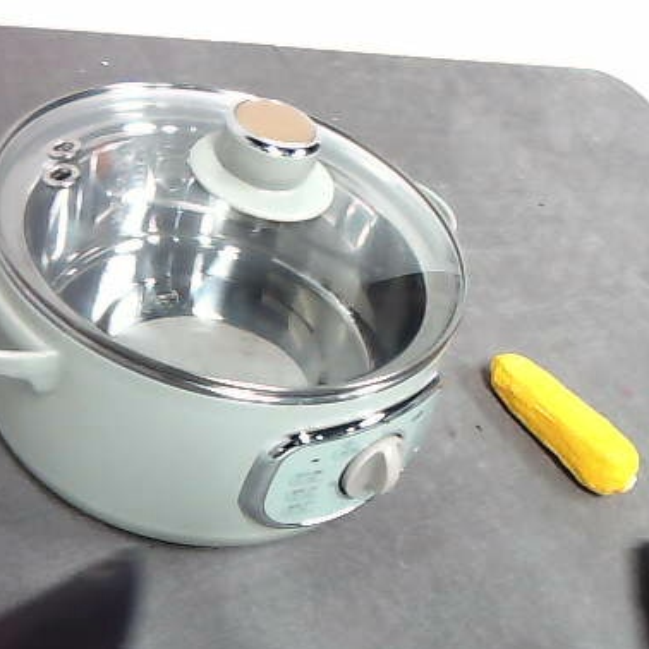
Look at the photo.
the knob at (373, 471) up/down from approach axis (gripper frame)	3.5 inches down
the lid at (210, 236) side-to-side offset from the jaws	4.3 inches left
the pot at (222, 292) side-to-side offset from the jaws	4.3 inches left
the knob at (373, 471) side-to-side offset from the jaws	0.3 inches left
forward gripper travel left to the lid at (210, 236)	14.7 inches
